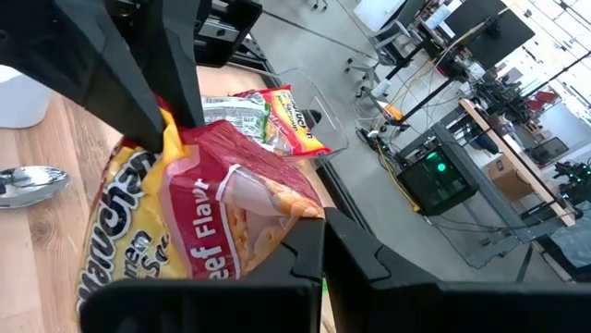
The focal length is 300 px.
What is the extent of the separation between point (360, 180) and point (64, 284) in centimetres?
239.6

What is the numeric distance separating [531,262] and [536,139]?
1.844m

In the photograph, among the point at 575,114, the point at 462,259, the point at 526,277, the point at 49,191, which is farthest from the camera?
the point at 526,277

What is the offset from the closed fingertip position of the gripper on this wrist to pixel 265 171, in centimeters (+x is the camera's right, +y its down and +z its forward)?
(-2.2, -1.7, 0.3)

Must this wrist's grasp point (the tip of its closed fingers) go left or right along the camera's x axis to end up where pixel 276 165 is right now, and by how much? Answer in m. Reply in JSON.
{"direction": "left", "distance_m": 0.018}

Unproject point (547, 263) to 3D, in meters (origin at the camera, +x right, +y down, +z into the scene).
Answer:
(3.657, 1.388, 4.323)

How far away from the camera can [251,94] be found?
41.0cm

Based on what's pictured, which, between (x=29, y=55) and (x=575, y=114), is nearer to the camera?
(x=29, y=55)

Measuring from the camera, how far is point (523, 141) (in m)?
2.967

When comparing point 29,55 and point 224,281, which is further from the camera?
point 29,55

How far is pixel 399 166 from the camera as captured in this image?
3095 mm

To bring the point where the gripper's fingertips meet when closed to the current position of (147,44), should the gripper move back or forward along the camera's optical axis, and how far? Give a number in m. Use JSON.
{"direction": "forward", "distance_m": 0.027}

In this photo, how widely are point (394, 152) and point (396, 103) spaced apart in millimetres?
709

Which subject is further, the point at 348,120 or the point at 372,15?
the point at 372,15

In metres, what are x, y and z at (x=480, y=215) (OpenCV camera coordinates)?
(1.952, 0.510, 3.146)

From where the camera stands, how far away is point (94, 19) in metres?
0.105

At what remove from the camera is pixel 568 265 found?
4243 mm

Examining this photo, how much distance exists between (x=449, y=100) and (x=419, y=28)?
85.0 cm

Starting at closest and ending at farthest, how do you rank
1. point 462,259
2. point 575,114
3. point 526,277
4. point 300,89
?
point 300,89
point 462,259
point 575,114
point 526,277

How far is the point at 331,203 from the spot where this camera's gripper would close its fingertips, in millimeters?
422

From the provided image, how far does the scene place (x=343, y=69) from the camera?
3920mm

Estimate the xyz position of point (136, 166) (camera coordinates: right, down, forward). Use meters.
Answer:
(-0.060, 0.000, 0.112)

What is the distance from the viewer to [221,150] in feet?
0.367

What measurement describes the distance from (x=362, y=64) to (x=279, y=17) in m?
1.230

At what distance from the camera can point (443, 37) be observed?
118.18 inches

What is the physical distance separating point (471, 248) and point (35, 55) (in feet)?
11.526

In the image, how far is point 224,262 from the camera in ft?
0.362
